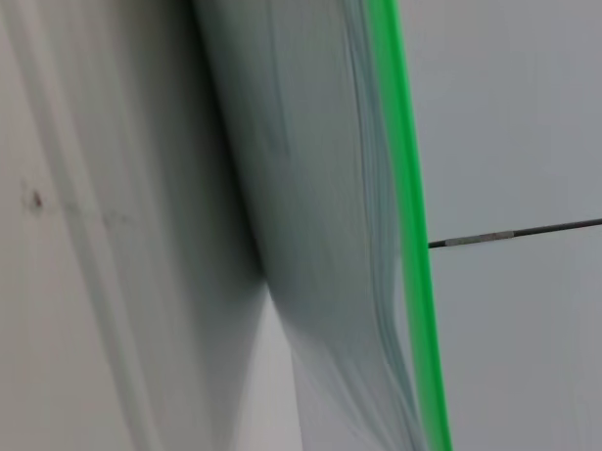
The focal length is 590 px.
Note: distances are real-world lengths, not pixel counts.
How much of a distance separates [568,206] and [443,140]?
0.318ft

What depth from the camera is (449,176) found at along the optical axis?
41.3 centimetres

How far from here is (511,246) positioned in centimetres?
42.6

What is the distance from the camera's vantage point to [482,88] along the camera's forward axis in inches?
15.69

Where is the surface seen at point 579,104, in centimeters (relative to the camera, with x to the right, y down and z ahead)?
(18.4, -8.0, 39.4)

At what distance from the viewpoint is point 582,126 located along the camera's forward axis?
1.295 feet

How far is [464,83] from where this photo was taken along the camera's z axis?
39.9 centimetres

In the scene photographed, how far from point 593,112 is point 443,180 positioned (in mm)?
105

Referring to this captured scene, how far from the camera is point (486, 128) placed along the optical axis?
0.402 metres

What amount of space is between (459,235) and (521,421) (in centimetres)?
15.8

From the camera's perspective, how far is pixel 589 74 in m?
0.392

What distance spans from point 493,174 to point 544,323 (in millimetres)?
122

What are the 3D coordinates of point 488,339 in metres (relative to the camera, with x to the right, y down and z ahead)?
(0.141, 0.086, 0.445)

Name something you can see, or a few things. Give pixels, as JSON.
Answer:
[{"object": "zipper", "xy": [410, 213]}, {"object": "bag", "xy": [301, 184]}]

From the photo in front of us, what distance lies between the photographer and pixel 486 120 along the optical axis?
1.317 feet
